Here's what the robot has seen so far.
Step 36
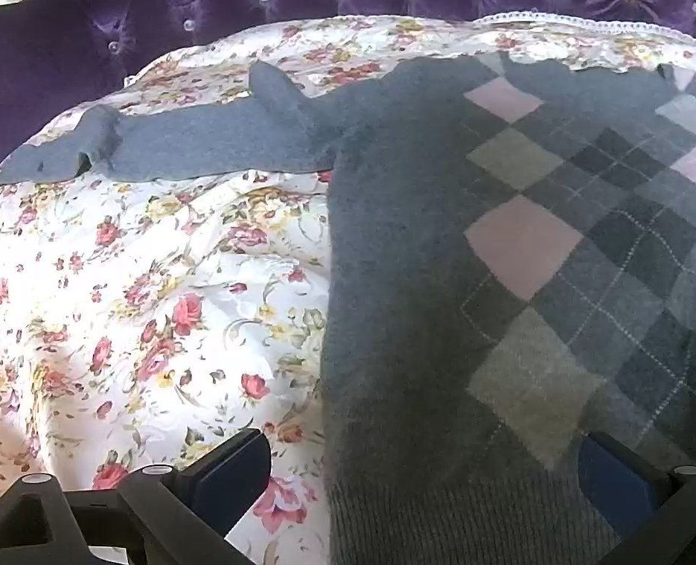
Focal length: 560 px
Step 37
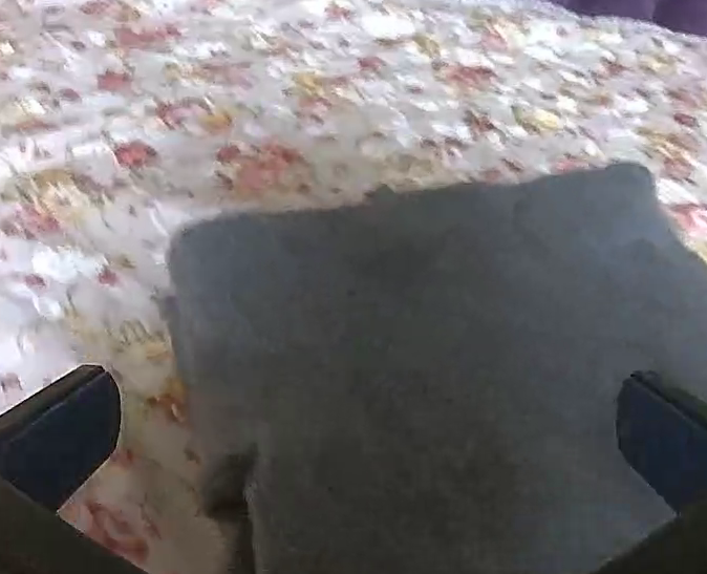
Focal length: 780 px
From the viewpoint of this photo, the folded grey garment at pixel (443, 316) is 29.4 cm away.
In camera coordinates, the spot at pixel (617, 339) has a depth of 29.0 cm.
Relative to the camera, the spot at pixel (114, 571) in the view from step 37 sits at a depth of 7.0 cm.
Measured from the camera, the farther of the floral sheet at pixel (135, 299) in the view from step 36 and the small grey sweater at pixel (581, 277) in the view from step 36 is the floral sheet.
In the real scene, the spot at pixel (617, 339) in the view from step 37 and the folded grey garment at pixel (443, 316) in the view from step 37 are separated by 6.8 cm, point to point.
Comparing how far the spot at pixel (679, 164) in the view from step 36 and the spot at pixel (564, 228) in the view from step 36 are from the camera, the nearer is the spot at pixel (564, 228) in the view from step 36.
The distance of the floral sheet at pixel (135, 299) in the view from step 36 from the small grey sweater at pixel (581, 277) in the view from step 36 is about 26.3 cm.
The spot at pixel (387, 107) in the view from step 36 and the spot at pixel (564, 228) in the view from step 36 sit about 19.2 cm from each other.
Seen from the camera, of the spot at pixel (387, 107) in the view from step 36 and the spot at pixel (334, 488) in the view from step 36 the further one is the spot at pixel (387, 107) in the view from step 36.
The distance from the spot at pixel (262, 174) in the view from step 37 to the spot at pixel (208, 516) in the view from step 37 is 21.3 cm.
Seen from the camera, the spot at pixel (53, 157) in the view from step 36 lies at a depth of 46.2 cm.
